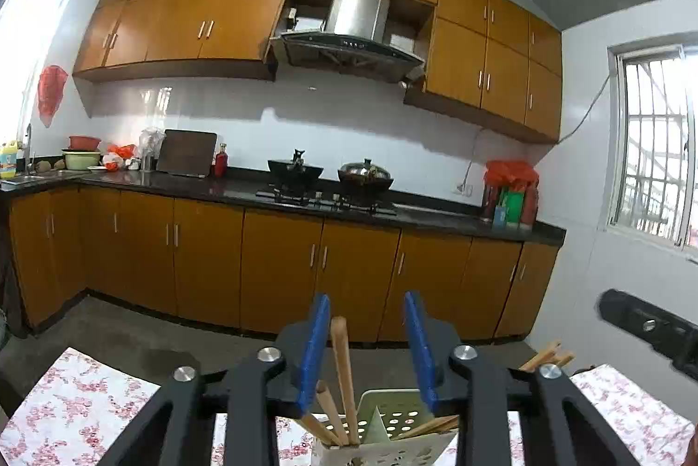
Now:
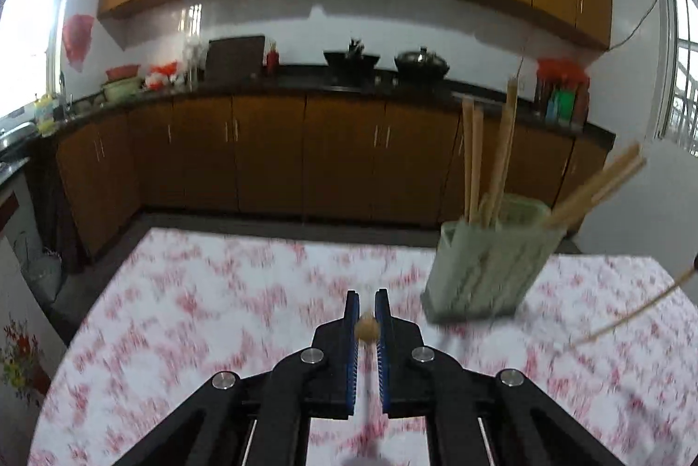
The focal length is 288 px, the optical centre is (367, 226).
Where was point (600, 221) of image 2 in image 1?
[553, 319]
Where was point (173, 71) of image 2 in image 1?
[130, 154]
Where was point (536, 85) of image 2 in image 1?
[484, 189]
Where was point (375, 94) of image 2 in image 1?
[313, 211]
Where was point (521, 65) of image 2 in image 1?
[469, 169]
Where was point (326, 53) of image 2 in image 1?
[270, 162]
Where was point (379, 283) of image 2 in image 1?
hidden
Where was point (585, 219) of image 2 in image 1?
[537, 320]
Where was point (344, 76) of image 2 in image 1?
[287, 186]
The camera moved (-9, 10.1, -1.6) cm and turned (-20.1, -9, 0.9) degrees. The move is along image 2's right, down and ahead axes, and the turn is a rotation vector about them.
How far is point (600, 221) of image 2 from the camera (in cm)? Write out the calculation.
Same point in image 1: (553, 319)
Lens distortion: too large to triangulate
Depth: about 151.8 cm
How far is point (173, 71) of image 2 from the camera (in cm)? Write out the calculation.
Same point in image 1: (130, 154)
Lens distortion: too large to triangulate
Depth: about 148.9 cm
